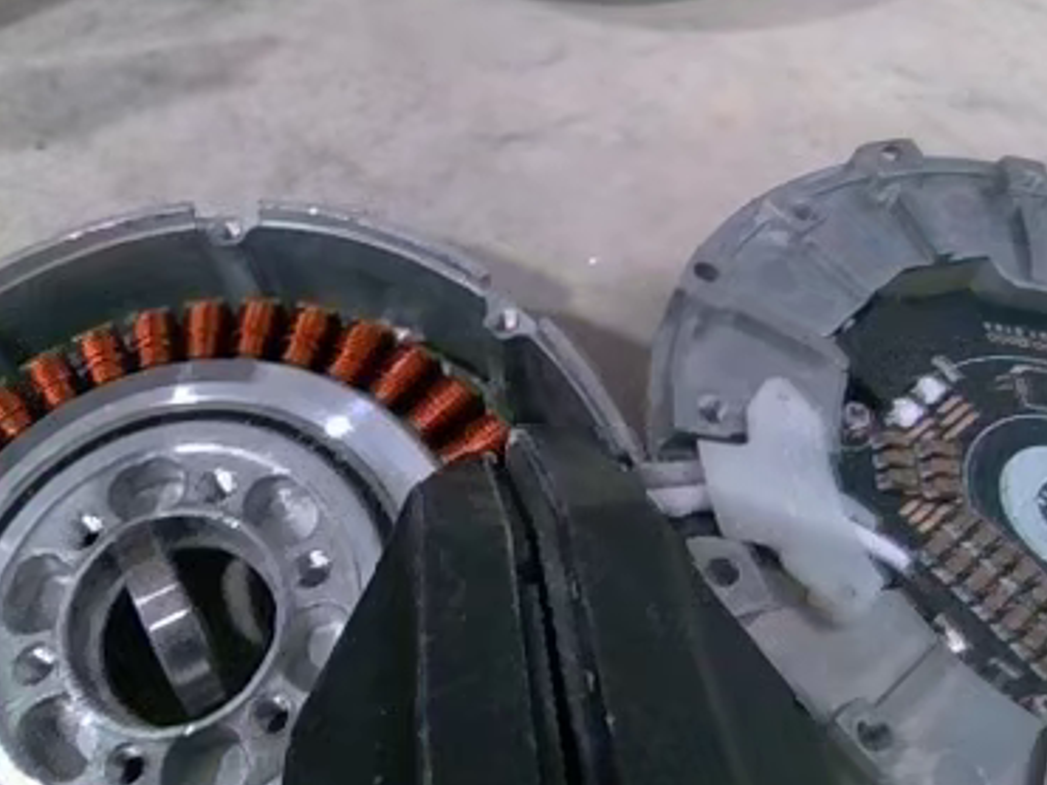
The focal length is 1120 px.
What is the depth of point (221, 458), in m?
0.12
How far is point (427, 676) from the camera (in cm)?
6.5
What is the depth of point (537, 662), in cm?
6.9
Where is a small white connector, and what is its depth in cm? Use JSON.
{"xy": [791, 495], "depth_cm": 10.3}
